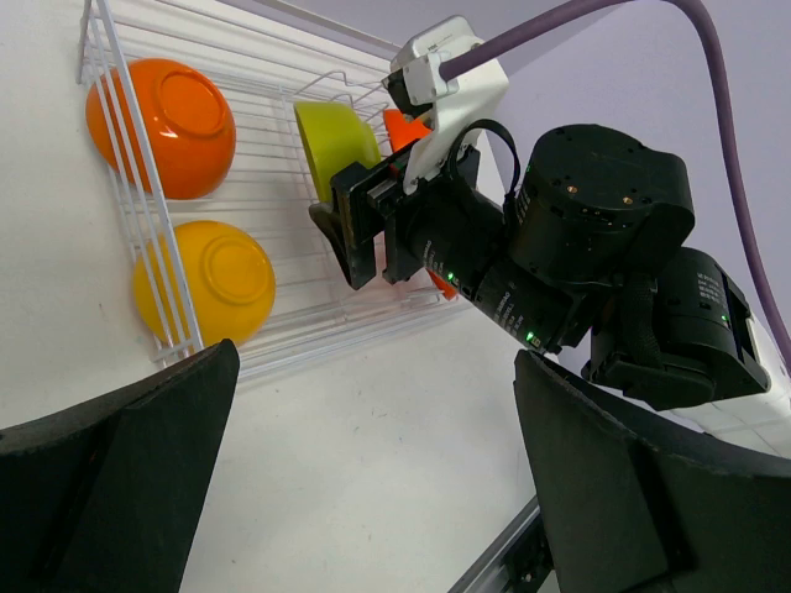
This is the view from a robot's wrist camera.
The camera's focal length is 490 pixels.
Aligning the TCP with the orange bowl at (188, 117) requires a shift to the left.
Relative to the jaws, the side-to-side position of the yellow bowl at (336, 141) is 3.8 cm to the left.
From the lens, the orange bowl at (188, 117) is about 36.9 cm away.
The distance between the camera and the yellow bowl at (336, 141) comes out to 34.9 cm.
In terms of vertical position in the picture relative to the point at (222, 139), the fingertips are further down.
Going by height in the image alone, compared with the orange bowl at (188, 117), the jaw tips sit lower.
